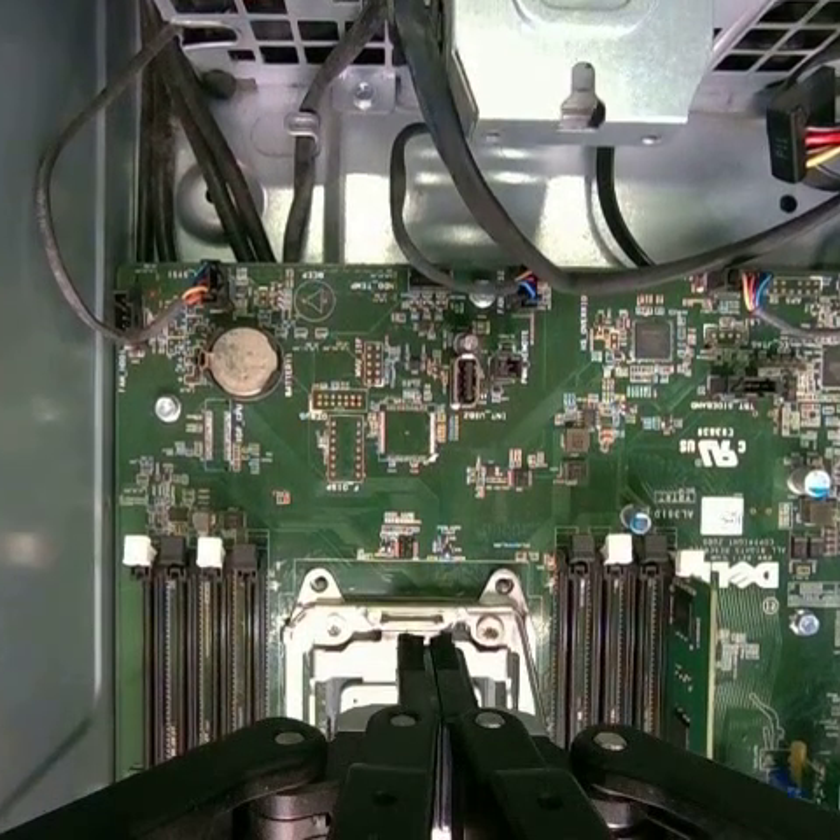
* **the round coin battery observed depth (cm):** 20.7
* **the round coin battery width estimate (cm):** 2.3
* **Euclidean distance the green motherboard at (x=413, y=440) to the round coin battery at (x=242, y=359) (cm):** 5.7
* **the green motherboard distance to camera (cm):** 21.4
